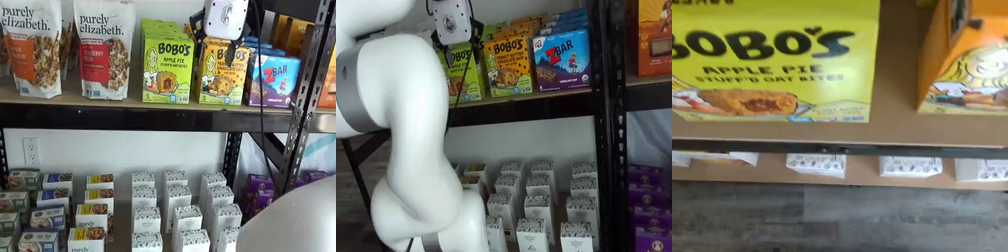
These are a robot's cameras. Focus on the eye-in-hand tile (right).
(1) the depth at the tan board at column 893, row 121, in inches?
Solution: 11.6 inches
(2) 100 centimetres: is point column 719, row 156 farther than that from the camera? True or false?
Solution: false
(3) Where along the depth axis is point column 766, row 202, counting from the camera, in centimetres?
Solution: 100.3 centimetres
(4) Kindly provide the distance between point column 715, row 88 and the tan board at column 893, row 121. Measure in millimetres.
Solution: 142 millimetres
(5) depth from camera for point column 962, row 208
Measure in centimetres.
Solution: 97.3 centimetres
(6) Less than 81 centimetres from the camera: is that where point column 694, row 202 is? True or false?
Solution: false
